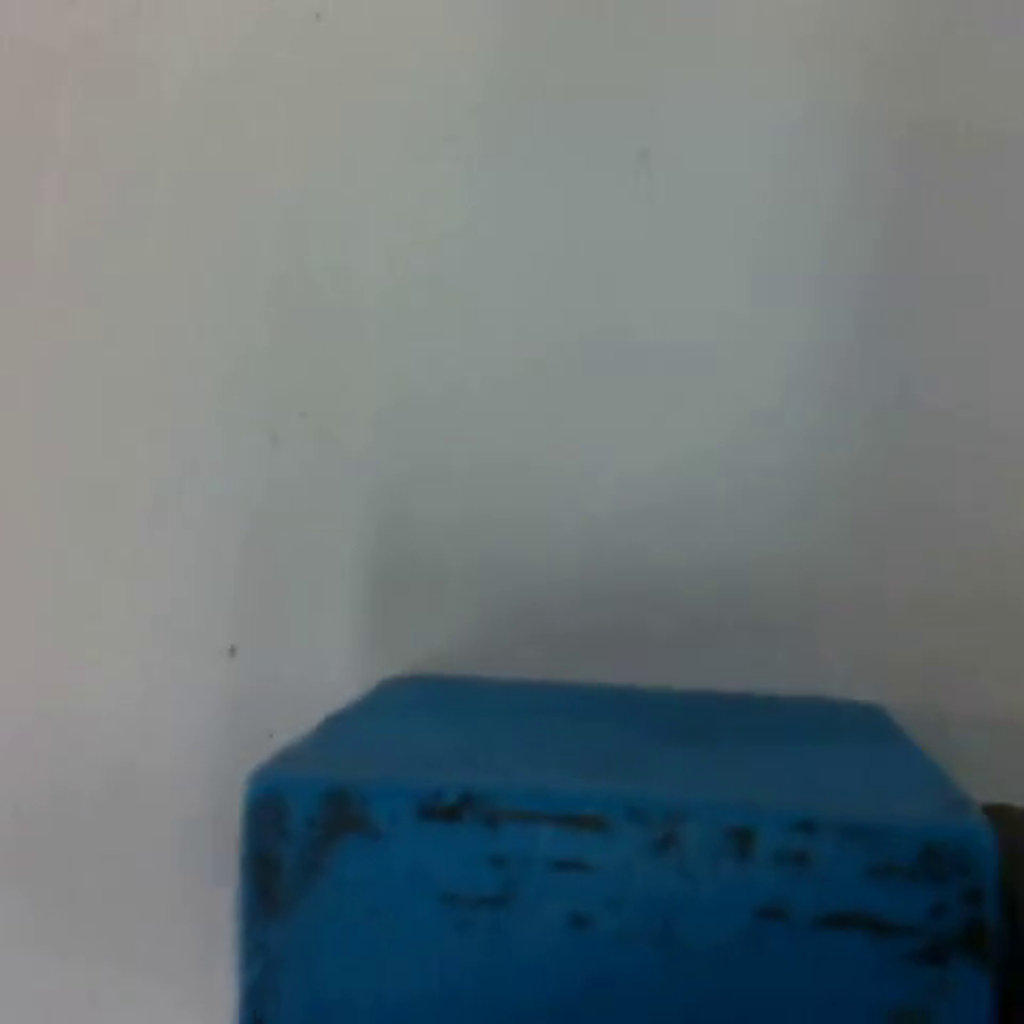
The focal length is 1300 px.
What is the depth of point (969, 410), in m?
0.128
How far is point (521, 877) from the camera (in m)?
0.082
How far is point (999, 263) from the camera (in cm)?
12.7
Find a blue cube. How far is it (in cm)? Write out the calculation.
Location: (611, 852)
Opposite edges: (242, 850), (995, 850)
Apparent size = 995 − 242 = 753 px
Real size ≈ 4.8 cm
Distance from the camera = focal length × real size ÷ apparent size = 1300 × 4.8 ÷ 753 = 8.3 cm
